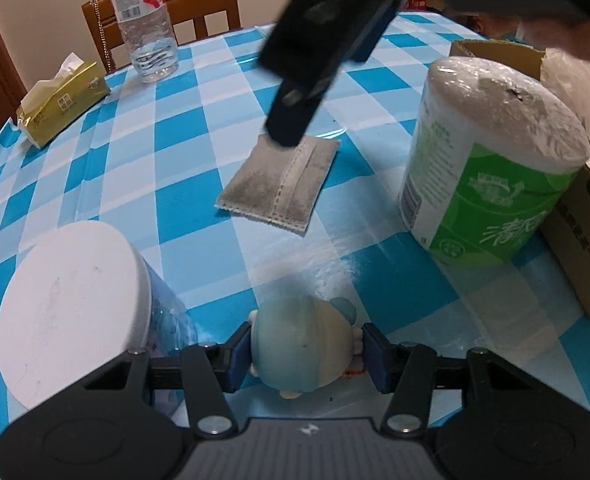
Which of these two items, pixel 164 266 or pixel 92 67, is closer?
pixel 164 266

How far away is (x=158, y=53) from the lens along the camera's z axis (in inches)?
13.87

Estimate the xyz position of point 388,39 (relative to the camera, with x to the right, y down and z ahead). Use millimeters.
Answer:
(136, -303, 403)

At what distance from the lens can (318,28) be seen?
75 millimetres

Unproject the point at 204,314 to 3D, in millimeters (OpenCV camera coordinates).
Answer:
(-54, 44, 184)

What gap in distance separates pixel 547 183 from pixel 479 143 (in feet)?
0.132

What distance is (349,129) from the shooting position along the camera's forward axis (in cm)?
27.0

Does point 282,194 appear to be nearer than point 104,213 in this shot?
Yes

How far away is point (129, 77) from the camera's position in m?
0.406

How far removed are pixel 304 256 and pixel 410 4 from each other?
124.22 inches

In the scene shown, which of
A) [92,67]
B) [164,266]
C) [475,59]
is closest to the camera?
[475,59]

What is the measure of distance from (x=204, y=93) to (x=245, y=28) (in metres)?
0.235

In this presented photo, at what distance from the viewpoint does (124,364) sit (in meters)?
0.082

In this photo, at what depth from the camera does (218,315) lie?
18.3 centimetres

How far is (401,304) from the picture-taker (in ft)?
0.579

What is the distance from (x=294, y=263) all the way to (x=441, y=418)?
125 millimetres

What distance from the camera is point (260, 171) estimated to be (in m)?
0.224

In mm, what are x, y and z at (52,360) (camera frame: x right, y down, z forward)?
(-103, 49, 100)

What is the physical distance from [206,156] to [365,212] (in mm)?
145

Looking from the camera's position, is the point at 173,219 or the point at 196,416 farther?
the point at 173,219

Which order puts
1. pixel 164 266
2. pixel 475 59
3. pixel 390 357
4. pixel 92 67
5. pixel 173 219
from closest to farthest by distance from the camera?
pixel 390 357 → pixel 475 59 → pixel 164 266 → pixel 173 219 → pixel 92 67

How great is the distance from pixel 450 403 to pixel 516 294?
3.39 inches

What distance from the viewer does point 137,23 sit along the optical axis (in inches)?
11.74
